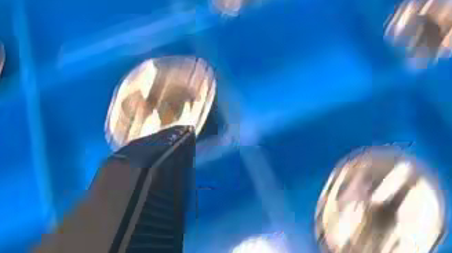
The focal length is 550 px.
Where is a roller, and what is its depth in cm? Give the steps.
Location: (381, 211)
Endpoints: (317, 237), (438, 182)
Span in pixels = sqrt((438 - 317)**2 + (237 - 182)**2) = 133 px
Physical span ~ 3.9 cm
Distance from the camera = focal length * physical span / span in pixels = 550 * 3.9 / 133 = 16.1 cm
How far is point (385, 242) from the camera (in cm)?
14.9
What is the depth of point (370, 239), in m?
0.150
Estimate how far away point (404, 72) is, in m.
0.169
